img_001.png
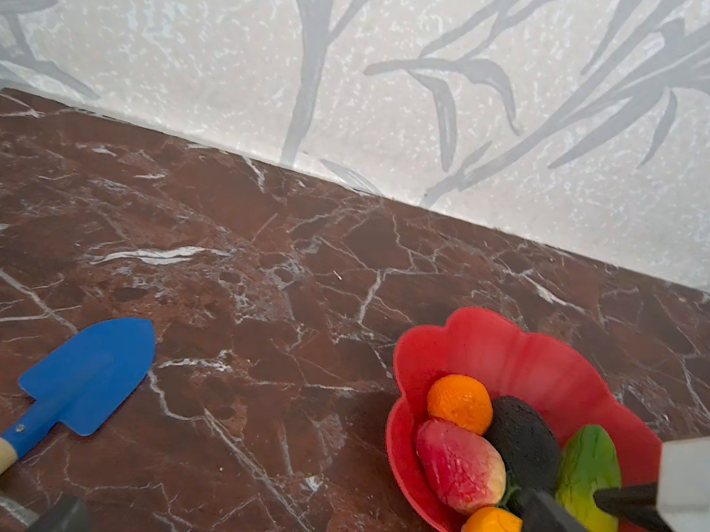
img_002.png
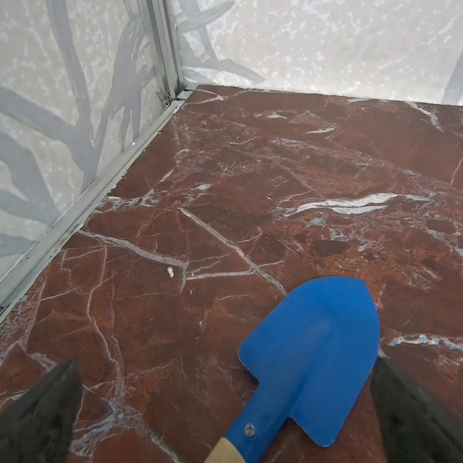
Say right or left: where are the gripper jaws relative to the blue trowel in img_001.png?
Right
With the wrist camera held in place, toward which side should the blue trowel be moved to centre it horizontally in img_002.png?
Left
